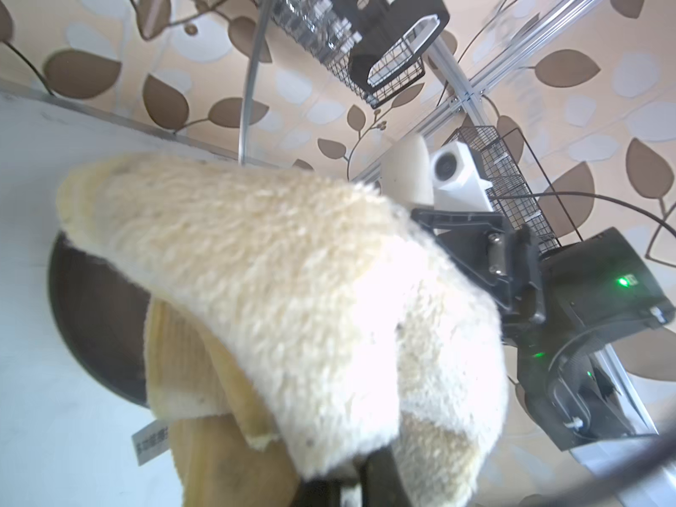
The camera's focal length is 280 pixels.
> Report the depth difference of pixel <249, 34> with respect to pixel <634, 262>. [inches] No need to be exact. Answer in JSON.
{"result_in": 10}
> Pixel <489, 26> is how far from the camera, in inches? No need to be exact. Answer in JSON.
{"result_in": 22}
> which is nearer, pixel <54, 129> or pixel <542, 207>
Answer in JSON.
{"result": "pixel <54, 129>"}
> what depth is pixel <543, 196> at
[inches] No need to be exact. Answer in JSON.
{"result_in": 23}
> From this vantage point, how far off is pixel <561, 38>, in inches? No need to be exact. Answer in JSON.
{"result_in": 23}
